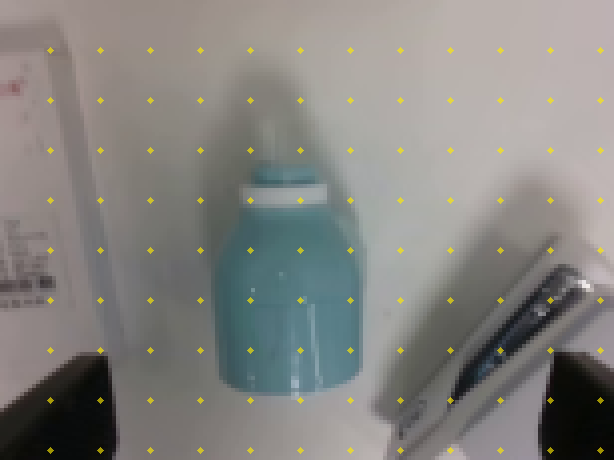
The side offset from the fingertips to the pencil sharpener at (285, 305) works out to 1.4 cm to the left.
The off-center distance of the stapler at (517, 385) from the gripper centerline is 7.6 cm to the right.
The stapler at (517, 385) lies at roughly 24.1 cm from the camera.
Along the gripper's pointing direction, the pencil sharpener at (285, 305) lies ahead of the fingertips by 9.5 cm.
